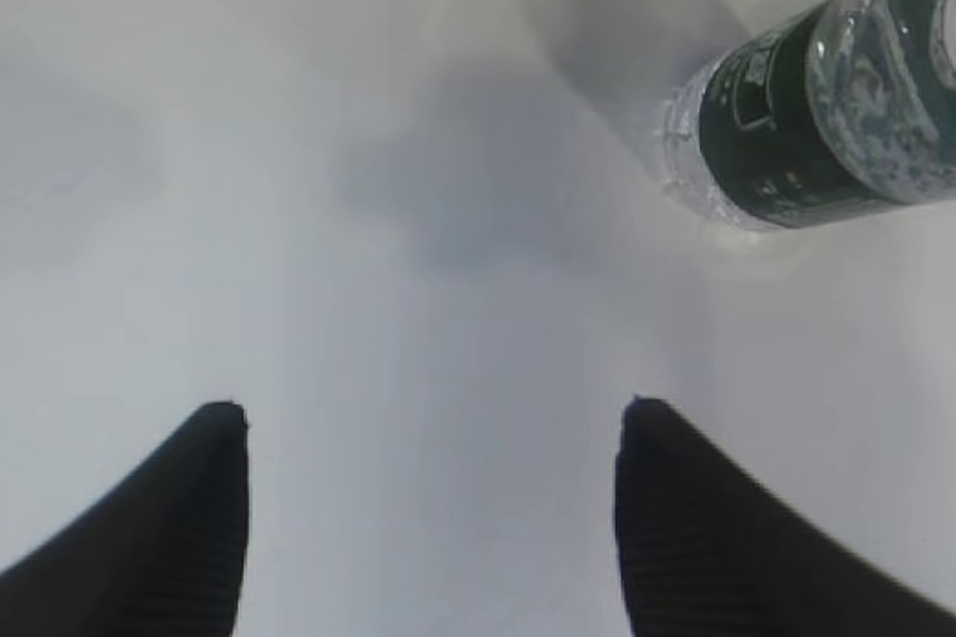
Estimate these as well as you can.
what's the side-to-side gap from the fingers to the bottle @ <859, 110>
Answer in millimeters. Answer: Right: 92 mm.
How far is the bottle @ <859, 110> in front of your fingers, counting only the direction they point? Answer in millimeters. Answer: ~91 mm.
